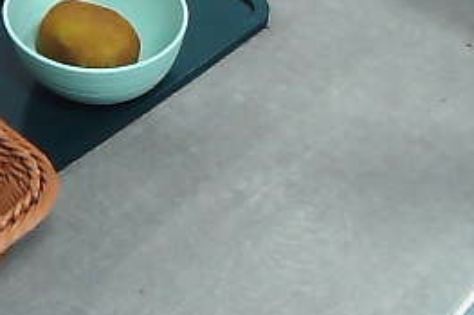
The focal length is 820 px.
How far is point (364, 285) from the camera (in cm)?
50.0
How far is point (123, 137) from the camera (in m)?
0.556
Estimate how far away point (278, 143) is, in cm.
56.8
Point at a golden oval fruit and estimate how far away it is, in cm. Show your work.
Location: (87, 33)
Edges: (38, 34), (136, 34)
Span in pixels = 136 - 38 = 98 px
Actual span ≈ 6.5 cm
Distance = focal length * actual span / span in pixels = 820 * 6.5 / 98 = 54.4 cm
